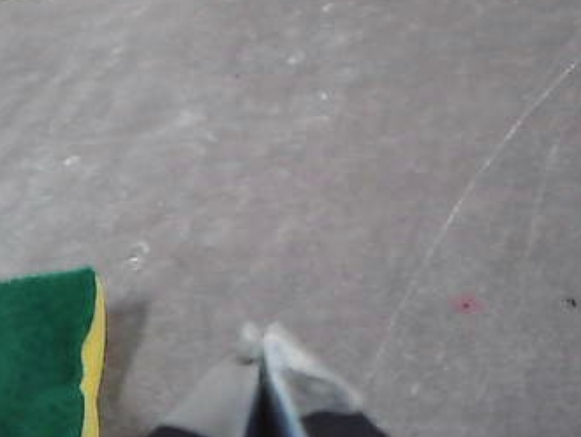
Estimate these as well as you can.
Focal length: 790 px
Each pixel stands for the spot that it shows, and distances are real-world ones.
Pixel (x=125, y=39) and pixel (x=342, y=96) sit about 9.6 inches from each other.
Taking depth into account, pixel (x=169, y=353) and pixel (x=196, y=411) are 8.9 inches apart.
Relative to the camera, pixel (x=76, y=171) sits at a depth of 18.4 inches.
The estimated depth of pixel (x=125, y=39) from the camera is 24.9 inches.
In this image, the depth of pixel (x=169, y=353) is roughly 12.6 inches.
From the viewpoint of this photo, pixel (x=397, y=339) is 11.7 inches away.
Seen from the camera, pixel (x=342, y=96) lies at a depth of 18.3 inches.
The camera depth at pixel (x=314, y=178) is 15.7 inches.
